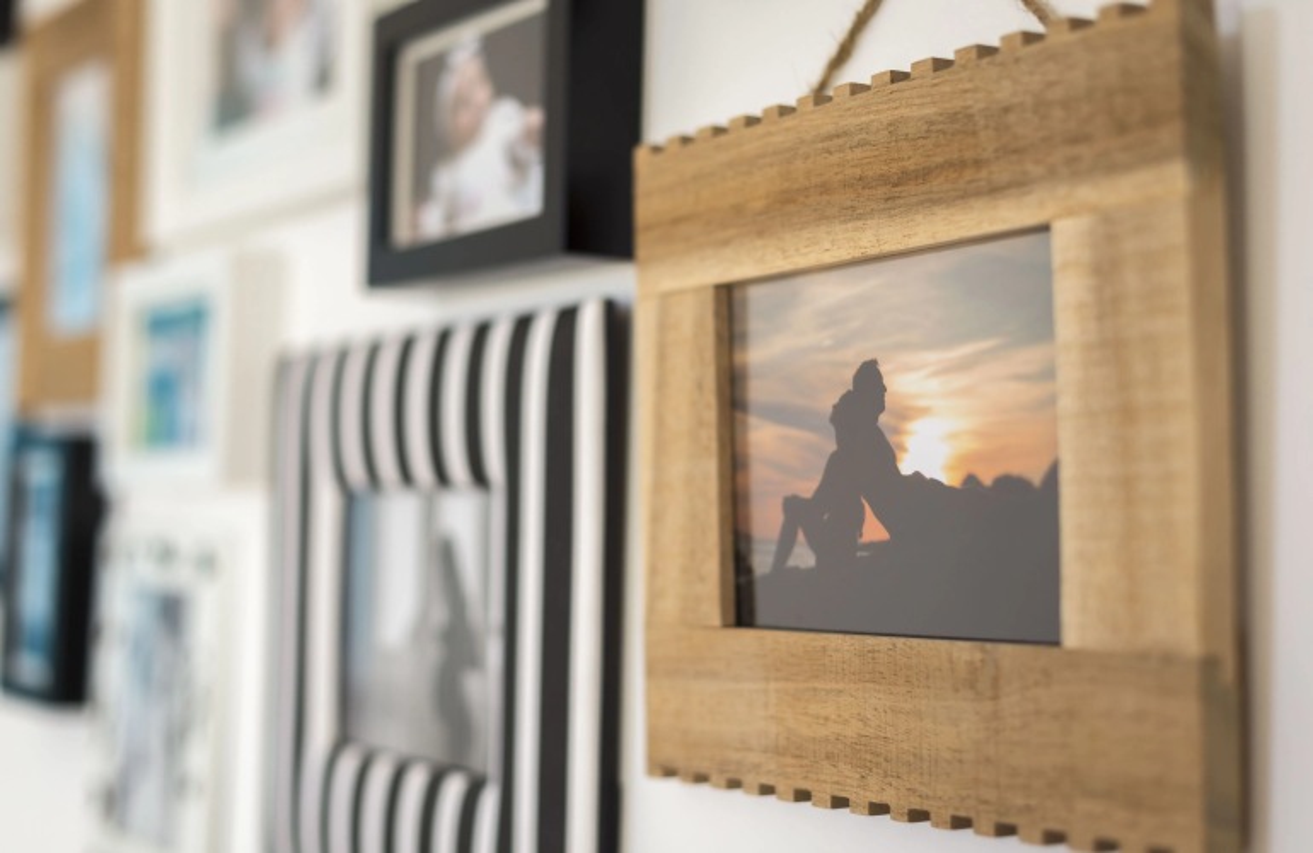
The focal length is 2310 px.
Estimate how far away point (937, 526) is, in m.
0.68
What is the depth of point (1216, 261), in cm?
62.1
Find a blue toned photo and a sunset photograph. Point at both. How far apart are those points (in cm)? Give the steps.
Blue toned photo: pixel (80, 200), depth ≈ 125.3 cm
Sunset photograph: pixel (916, 423), depth ≈ 68.5 cm
Offset across the image ≈ 40.8 cm
Depth offset = 125.3 - 68.5 = 56.8 cm
Straight-line distance = √(offset across the image² + depth offset²) = √(40.8² + 56.8²) = 69.9 cm
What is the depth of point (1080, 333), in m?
0.63
